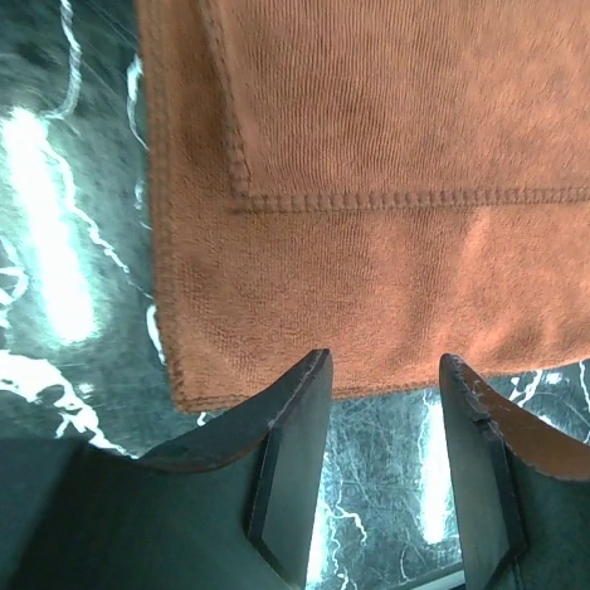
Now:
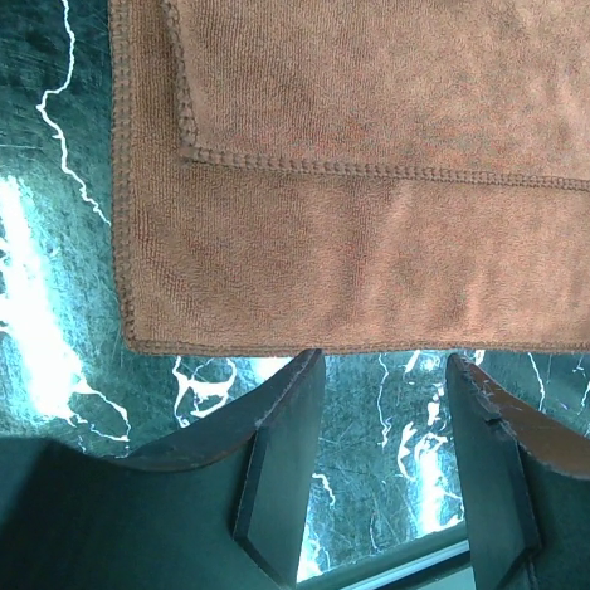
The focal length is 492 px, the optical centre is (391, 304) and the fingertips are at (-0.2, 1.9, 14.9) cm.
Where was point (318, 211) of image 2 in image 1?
[384, 246]
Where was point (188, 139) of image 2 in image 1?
[240, 188]
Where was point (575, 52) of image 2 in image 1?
out of view
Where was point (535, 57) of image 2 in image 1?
out of view
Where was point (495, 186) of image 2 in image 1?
[583, 202]
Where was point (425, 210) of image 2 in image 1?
[503, 234]
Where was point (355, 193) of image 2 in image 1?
[427, 223]
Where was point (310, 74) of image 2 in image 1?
[379, 91]
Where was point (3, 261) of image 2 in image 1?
[2, 314]
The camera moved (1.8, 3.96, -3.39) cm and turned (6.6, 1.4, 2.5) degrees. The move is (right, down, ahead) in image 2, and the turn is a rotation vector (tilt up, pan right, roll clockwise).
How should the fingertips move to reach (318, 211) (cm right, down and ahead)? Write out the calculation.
In image 1: (384, 246)
Lens distortion: small
Without the rotation = (384, 246) rotated by (-6.6, -1.4, -2.5) degrees = (371, 304)
Disparity in y = 304 − 211 = 93 px
Pixels from centre = 304 − 304 = 0 px
Depth = (focal length × move down − pixels from centre × move ahead) / disparity = (492 × 3.96 − 0 × (-3.39)) / 93 = (1948.32 − 0) / 93 = 1948.32 / 93 = 20.9 cm
Right of the camera = (x − centre x) × depth / focal length = (318 − 391) × 20.9 / 492 = -3.1 cm
Down from the camera = (y − centre y) × depth / focal length = (211 − 304) × 20.9 / 492 = -4.0 cm
Offset = (right, down, depth) − fingertips = (-3.1, -4.0, 20.9) − (-0.2, 1.9, 14.9) = (-2.9, -5.9, 6.0) cm
Is that point where the fingertips would close? no
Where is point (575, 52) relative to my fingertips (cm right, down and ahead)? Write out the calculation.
In image 1: out of view, so can't triangulate
Estimated depth ≈ 24.6 cm
Right of the camera ≈ 9.3 cm
Down from the camera ≈ -12.8 cm
Offset = (right, down, depth) − fingertips = (9.3, -12.8, 24.6) − (-0.2, 1.9, 14.9) = (9.5, -14.7, 9.7) cm
Is that point where the fingertips would close? no
